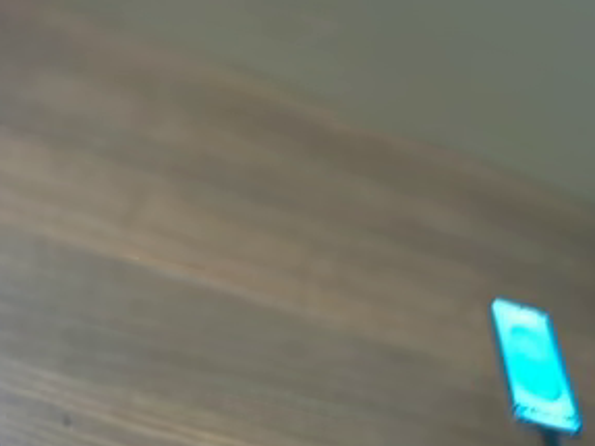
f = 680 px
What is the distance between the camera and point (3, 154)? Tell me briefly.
The distance from the camera to point (3, 154) is 60.6 centimeters.
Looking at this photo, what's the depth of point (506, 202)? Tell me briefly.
The distance from the camera to point (506, 202) is 87.3 centimeters.
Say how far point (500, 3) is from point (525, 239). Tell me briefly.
Point (525, 239) lies at a distance from point (500, 3) of about 28.7 centimeters.
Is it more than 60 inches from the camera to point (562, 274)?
nope
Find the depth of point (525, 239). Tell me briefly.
The distance from the camera to point (525, 239) is 81.8 centimeters.
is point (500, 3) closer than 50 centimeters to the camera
nope
